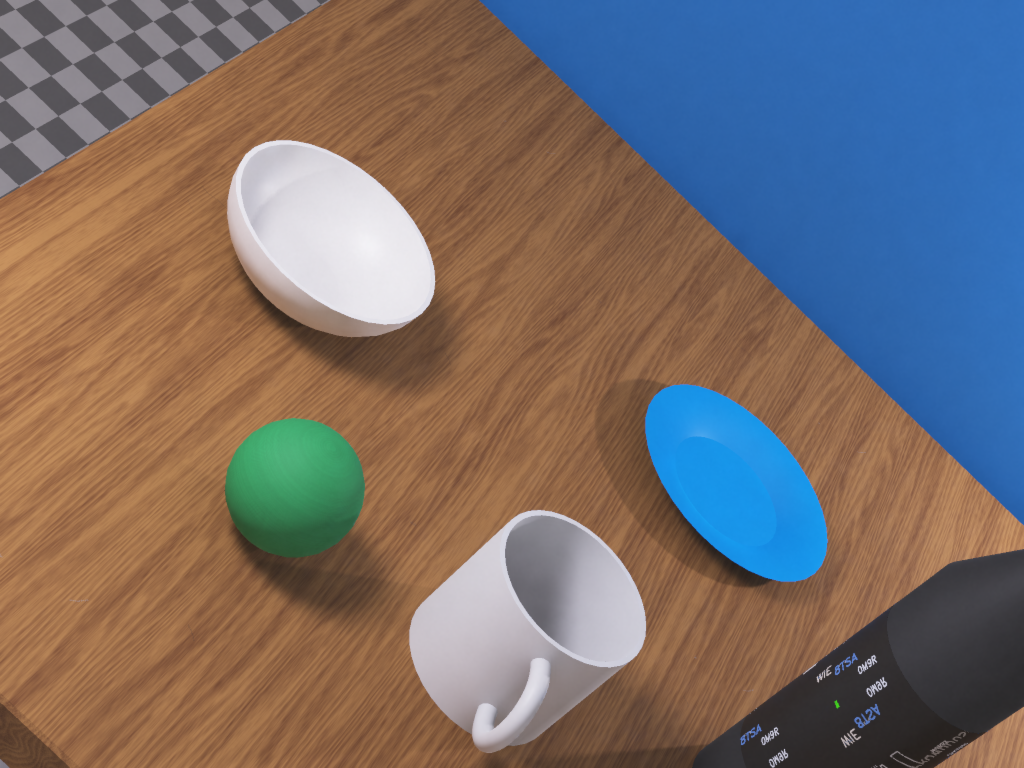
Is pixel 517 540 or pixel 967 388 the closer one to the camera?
pixel 517 540

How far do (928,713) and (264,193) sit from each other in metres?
0.459

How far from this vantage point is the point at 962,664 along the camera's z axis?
0.936 m

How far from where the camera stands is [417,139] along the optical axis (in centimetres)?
127.5

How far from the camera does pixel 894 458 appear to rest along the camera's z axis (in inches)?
55.32

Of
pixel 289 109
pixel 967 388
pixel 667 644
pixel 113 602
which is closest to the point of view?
pixel 113 602

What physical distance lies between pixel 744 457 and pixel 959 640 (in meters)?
0.352

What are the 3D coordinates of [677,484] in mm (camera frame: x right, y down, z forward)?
(100, 61, 1196)

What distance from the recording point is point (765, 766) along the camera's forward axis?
1011 millimetres

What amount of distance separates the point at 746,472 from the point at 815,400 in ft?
0.471

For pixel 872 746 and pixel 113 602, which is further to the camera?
pixel 872 746

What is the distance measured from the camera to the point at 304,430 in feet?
3.061

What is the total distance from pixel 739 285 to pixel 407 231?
364 mm

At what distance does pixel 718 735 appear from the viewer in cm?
109.0

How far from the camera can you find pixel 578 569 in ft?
3.310

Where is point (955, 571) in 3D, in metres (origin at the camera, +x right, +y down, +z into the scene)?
(0.214, 0.091, 0.957)

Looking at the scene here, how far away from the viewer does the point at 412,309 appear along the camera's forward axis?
1.100 metres
